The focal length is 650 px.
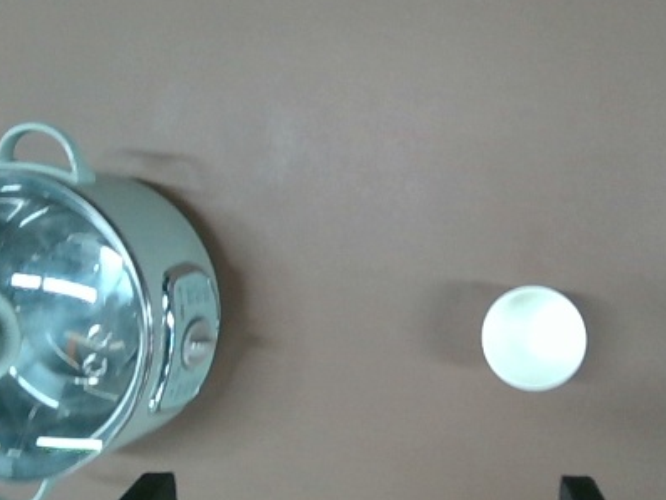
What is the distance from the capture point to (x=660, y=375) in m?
0.52

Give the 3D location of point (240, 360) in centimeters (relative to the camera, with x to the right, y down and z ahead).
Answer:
(-8.5, 10.4, 61.8)

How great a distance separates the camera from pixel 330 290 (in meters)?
0.59

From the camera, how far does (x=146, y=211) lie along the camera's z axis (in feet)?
1.80

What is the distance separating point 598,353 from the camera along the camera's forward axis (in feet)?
1.76

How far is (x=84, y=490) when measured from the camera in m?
0.67

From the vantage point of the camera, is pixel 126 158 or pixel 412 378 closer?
pixel 412 378

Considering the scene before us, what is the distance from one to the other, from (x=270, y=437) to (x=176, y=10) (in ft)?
1.33

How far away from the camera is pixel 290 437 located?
60.9 centimetres

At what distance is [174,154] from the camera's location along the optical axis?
0.63 metres

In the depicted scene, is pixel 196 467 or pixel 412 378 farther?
pixel 196 467

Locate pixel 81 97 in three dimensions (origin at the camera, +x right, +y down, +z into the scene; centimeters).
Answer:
(-23.7, -14.4, 64.8)

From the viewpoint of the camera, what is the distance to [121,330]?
1.811ft

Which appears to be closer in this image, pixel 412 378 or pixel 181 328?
pixel 181 328

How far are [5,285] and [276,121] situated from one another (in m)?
0.27

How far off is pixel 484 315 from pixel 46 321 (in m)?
0.37

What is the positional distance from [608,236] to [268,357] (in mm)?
323

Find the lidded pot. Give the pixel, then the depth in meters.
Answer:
(17,318), 0.488 meters
